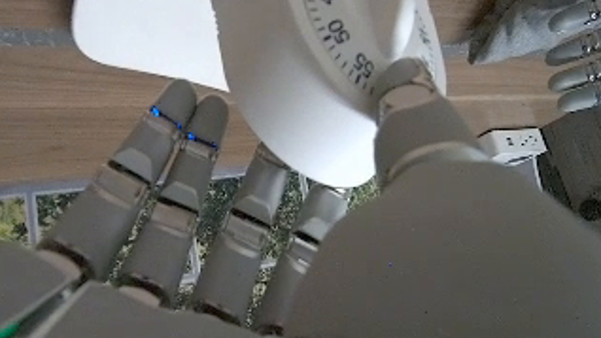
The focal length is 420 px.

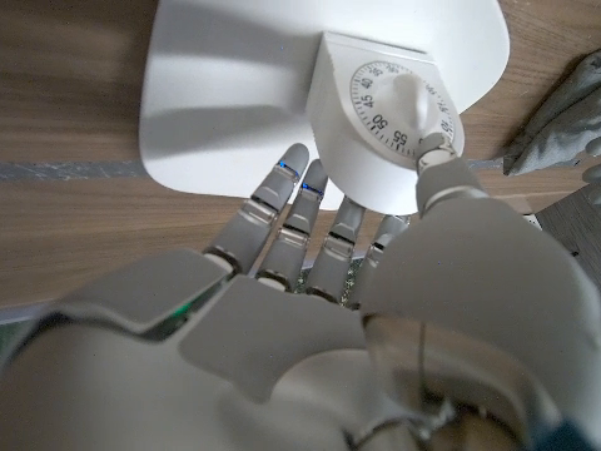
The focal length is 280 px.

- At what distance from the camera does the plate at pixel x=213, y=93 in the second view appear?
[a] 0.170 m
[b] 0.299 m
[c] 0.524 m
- [a] 0.170 m
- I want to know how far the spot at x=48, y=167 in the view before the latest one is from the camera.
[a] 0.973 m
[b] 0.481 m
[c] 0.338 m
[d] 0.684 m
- [b] 0.481 m
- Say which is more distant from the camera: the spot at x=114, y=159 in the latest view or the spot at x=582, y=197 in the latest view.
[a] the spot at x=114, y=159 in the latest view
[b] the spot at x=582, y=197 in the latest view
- [b] the spot at x=582, y=197 in the latest view
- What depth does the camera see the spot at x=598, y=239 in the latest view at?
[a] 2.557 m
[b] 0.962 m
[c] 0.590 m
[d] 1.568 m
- [d] 1.568 m
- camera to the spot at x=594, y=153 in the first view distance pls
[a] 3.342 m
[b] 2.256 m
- [b] 2.256 m
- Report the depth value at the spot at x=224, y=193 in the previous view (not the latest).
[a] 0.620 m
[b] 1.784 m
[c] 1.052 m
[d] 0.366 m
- [a] 0.620 m
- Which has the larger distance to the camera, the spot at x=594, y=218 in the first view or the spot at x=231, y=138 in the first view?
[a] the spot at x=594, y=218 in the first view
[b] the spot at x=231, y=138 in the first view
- [a] the spot at x=594, y=218 in the first view
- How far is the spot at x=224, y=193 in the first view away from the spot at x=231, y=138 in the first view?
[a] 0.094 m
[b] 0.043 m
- [a] 0.094 m
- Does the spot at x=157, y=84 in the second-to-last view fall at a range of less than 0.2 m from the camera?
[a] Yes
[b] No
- [b] No
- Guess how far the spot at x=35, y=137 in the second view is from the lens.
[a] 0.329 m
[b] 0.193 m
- [b] 0.193 m
